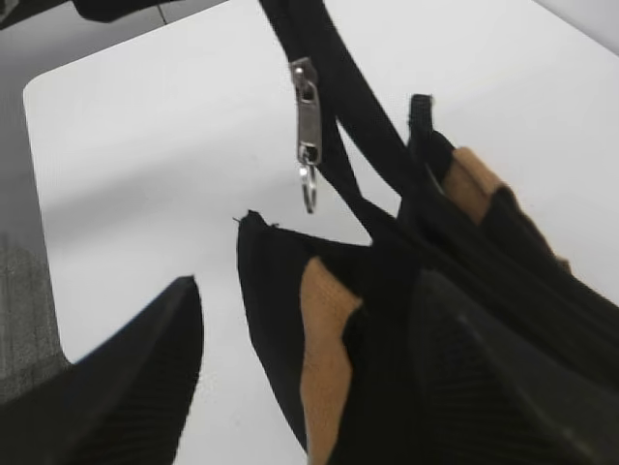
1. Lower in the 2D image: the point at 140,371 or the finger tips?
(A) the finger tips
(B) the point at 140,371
(B)
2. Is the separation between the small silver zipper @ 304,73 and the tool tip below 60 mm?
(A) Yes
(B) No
(B)
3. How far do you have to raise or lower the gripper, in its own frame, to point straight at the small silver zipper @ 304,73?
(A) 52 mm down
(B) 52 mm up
(B)
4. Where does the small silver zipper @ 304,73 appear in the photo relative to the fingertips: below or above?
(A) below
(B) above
(B)
